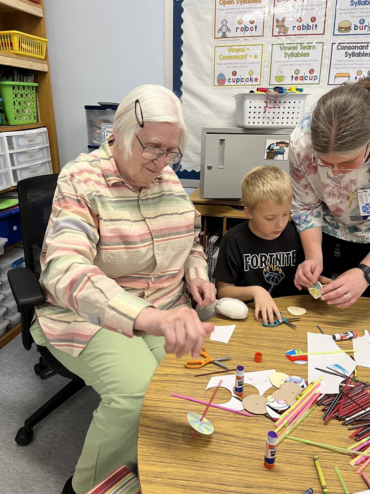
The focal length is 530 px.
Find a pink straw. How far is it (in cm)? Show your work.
Location: (211, 404)
Edge pixels: (170, 395), (252, 415)
Span in the image = sqrt((252 - 170)^2 + (415 - 395)^2) = 84 px
Actual span ≈ 14.3 cm
Depth = focal length * actual span / span in the image = 530 * 14.3 / 84 = 90.2 cm
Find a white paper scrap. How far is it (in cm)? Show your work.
Location: (327, 362)
Edge pixels: (315, 333), (338, 391)
Span in the image = sqrt((338 - 315)^2 + (391 - 333)^2) = 62 px
Actual span ≈ 12.1 cm
Depth = focal length * actual span / span in the image = 530 * 12.1 / 62 = 103.4 cm
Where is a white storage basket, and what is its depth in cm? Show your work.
Location: (271, 115)
Edge pixels: (237, 111), (304, 108)
Span in the image = sqrt((304 - 237)^2 + (111 - 108)^2) = 67 px
Actual span ≈ 23.4 cm
Depth = focal length * actual span / span in the image = 530 * 23.4 / 67 = 185.1 cm
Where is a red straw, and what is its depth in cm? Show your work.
Location: (209, 405)
Edge pixels: (192, 438), (221, 379)
Span in the image = sqrt((221 - 192)^2 + (438 - 379)^2) = 66 px
Actual span ≈ 11.1 cm
Depth = focal length * actual span / span in the image = 530 * 11.1 / 66 = 89.1 cm
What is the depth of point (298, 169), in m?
1.395
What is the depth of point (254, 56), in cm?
209.7
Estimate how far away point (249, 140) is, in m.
1.857
